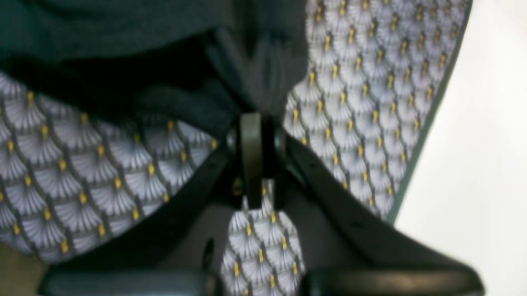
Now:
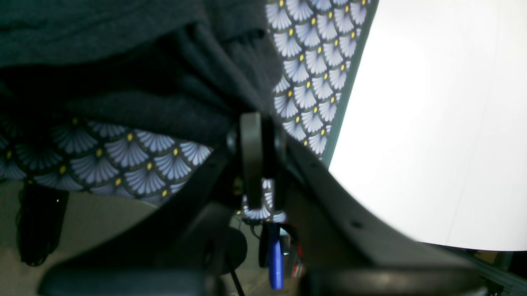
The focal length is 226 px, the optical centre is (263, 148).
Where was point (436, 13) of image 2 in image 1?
[507, 94]
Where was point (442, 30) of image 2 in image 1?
[514, 111]
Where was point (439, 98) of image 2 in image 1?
[508, 184]
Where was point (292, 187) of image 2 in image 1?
on the gripper
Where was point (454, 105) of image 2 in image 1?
[525, 191]
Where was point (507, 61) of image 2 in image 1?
out of view
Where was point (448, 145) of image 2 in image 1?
[517, 236]
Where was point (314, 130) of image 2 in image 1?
hidden
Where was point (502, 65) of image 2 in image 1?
out of view
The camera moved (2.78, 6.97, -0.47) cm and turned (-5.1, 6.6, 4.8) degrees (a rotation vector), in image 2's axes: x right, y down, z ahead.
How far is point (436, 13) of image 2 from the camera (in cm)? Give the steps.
Same point in image 1: (507, 94)
Lens distortion: too large to triangulate
Depth by eye ≈ 31.4 cm
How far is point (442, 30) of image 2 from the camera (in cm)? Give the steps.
Same point in image 1: (514, 111)
Lens distortion: small
Corrected for the turn = (514, 111) rotated by (5.1, -6.6, -4.8) degrees = (462, 77)
Parallax in y = 77 - 30 = 47 px
Pixels from centre = 77 - 148 = -71 px
Depth = (focal length × move down - pixels from centre × move ahead) / parallax = (226 × 6.97 - (-71) × (-0.47)) / 47 = (1575.22 - 33.37) / 47 = 1541.85 / 47 = 32.8 cm
